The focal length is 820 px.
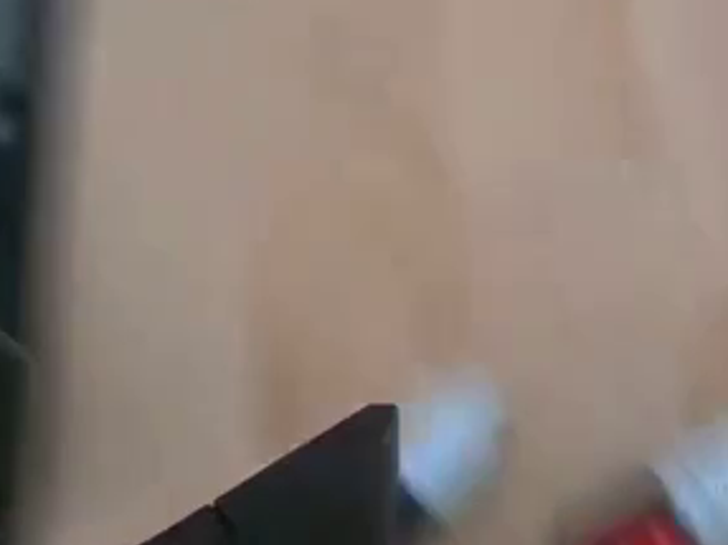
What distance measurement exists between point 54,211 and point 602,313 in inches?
5.69

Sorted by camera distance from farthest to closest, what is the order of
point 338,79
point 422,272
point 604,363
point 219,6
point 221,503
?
point 219,6
point 338,79
point 422,272
point 604,363
point 221,503

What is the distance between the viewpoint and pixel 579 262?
0.175 meters

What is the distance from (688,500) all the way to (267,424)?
0.310 ft

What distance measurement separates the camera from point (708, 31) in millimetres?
180

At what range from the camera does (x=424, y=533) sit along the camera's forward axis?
0.531ft

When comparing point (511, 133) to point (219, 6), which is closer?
point (511, 133)

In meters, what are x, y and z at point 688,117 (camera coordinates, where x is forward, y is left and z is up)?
(0.176, -0.073, 0.035)

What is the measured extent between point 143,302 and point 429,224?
74 mm

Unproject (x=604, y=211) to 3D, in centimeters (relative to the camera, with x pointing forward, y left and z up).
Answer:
(17.7, -5.3, 1.3)

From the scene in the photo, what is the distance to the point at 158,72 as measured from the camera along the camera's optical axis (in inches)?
9.15

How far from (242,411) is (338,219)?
1.96 inches

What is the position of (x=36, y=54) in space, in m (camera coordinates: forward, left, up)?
(0.250, 0.089, 0.061)

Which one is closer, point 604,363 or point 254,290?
point 604,363

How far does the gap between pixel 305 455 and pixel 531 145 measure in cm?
11.8

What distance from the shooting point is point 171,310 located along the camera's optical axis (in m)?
0.209

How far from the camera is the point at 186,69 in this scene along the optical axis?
22.9cm

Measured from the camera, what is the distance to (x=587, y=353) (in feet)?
0.555

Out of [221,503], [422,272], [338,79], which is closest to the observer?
[221,503]

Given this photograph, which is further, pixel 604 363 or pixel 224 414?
pixel 224 414

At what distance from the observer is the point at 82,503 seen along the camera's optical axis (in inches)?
7.94

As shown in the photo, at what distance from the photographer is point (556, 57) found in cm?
19.2

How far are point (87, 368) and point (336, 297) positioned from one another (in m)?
0.065
